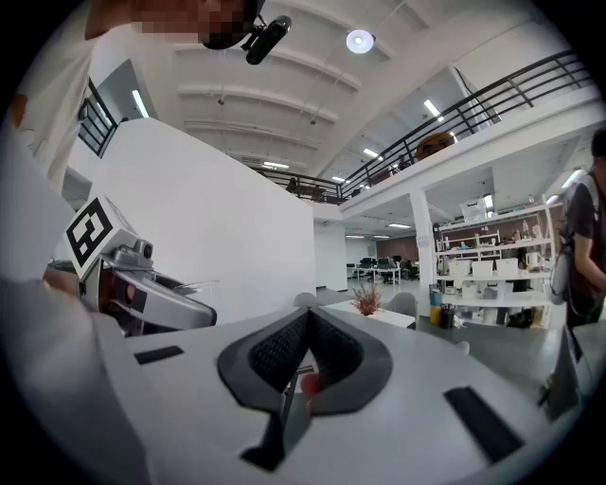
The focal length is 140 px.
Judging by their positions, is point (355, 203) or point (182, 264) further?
point (355, 203)

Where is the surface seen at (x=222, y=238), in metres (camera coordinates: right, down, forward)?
(-0.958, -0.011, 1.515)

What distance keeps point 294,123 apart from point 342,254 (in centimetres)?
550.4

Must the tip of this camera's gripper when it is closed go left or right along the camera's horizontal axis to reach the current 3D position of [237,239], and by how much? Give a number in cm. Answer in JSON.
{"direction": "left", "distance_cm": 80.8}

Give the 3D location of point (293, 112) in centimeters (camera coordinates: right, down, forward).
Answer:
(-46.3, -452.8, 410.1)

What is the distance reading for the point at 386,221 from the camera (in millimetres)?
5092

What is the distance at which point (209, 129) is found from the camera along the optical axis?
165.73 inches

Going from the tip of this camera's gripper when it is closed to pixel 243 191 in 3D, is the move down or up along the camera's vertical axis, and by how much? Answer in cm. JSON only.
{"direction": "up", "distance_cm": 68.5}

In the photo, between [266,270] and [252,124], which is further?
[252,124]

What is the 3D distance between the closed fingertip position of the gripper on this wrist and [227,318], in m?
1.705

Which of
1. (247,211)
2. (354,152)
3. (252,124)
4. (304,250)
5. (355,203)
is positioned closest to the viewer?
(247,211)

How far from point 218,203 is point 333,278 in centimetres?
480.1

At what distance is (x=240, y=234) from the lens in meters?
1.626

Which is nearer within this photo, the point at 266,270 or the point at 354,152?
the point at 266,270

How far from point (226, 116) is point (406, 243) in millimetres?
9476

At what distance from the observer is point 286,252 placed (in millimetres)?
1887

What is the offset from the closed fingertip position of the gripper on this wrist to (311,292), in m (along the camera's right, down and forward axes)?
(0.078, 0.699, 1.846)

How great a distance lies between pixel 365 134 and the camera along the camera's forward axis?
465.9 cm

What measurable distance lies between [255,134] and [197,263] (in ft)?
19.091

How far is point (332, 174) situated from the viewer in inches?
280.58

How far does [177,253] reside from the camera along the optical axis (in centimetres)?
123.1

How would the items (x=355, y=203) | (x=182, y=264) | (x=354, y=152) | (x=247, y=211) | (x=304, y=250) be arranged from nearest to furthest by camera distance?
(x=182, y=264) < (x=247, y=211) < (x=304, y=250) < (x=355, y=203) < (x=354, y=152)

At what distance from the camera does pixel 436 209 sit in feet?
11.611

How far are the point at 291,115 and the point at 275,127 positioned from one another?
850mm

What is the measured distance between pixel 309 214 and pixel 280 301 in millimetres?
1347

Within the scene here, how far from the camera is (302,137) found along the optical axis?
5267 mm

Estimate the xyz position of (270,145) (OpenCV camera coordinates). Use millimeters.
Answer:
(-1576, -4144, 5564)
